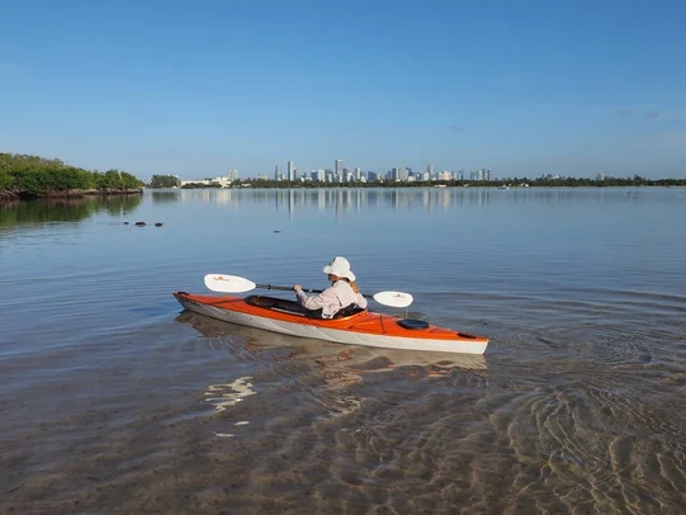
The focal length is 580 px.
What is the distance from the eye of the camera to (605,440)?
6.00 m

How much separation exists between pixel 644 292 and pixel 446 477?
34.0ft

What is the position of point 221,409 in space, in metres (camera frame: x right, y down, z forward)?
(-1.47, 1.83, 7.03)

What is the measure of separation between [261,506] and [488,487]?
6.51 ft

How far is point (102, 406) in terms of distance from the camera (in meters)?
7.06

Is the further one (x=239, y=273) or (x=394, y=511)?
(x=239, y=273)

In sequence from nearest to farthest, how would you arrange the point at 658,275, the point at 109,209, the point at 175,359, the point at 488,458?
the point at 488,458 → the point at 175,359 → the point at 658,275 → the point at 109,209

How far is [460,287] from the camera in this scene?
48.4ft

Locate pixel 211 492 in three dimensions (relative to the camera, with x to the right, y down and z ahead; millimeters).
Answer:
(-1148, 2049, 5074)

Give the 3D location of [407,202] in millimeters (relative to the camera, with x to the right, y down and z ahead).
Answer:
(8211, -6992, 73912)

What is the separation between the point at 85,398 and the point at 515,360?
19.6 feet

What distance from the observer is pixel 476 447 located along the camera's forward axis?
5.94 m

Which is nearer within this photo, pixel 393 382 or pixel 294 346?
pixel 393 382

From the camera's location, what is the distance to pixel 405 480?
5275mm

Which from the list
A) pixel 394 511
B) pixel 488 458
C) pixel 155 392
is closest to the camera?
pixel 394 511

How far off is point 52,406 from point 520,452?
542 centimetres

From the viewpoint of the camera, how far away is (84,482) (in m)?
5.21

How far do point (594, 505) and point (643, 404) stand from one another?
8.62 feet

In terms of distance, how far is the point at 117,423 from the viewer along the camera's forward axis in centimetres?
656

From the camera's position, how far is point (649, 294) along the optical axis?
523 inches

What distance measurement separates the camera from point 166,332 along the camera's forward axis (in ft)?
35.1

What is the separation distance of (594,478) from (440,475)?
1.37 metres

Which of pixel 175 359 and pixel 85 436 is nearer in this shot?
pixel 85 436
